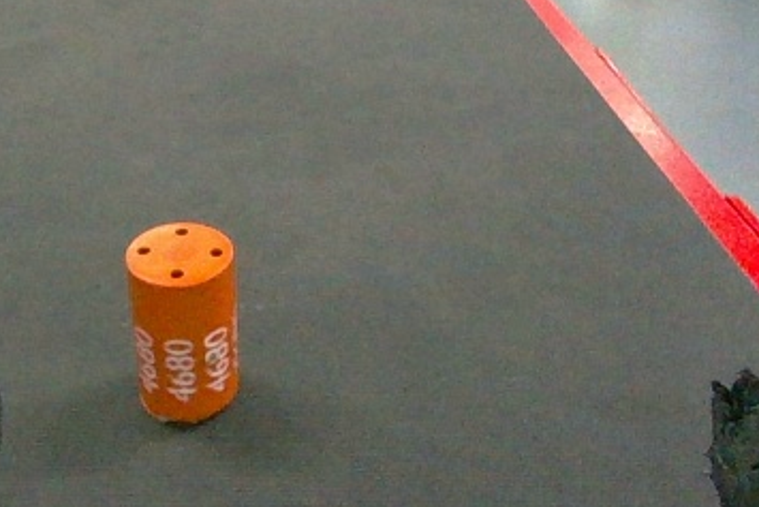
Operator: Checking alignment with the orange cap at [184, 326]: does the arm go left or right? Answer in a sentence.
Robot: I'd say left.
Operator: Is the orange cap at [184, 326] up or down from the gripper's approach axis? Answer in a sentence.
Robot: It's down in the gripper's frame.
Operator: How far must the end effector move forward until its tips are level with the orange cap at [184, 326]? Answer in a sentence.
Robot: It's 7.5 inches.
